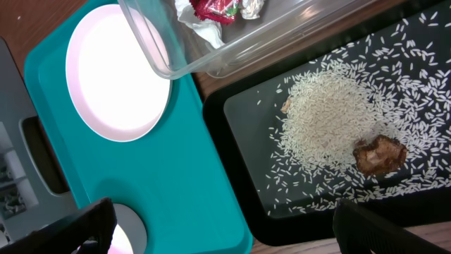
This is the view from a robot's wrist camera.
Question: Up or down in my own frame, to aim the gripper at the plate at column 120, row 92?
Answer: For pointing at the plate at column 120, row 92, the required vertical shift in the end effector's frame is down.

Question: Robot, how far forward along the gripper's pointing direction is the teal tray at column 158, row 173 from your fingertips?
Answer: 21.2 cm more.

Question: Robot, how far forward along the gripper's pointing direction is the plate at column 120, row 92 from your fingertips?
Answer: 25.6 cm more.

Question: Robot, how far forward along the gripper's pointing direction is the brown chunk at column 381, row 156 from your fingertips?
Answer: 11.7 cm more.

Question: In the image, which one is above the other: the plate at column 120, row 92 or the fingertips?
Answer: The plate at column 120, row 92 appears above the fingertips in the image.

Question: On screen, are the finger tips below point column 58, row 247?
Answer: No.

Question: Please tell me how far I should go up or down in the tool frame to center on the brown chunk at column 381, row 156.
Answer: Move 4.7 cm down.

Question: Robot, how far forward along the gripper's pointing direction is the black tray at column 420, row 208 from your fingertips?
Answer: 10.7 cm more.

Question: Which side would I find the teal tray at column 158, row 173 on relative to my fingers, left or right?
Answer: Left!

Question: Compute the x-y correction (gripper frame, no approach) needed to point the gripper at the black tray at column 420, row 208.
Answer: You'd move 20.2 cm right and 10.3 cm down.

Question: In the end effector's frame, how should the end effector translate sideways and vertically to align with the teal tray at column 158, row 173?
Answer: The gripper should go 9.9 cm left and 13.7 cm down.

